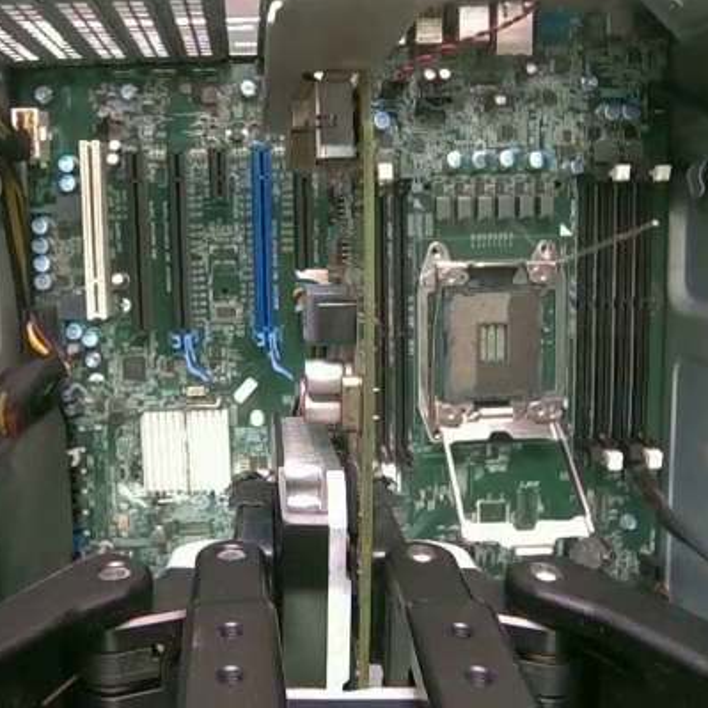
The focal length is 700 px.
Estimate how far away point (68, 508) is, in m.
0.338
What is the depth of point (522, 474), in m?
0.366
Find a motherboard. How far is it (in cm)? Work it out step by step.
Location: (203, 259)
Opposite edges: (38, 294), (660, 294)
Apparent size = 660 - 38 = 622 px
Physical size ~ 31.9 cm
Depth = focal length * physical size / apparent size = 700 * 31.9 / 622 = 35.9 cm
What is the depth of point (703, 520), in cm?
33.8
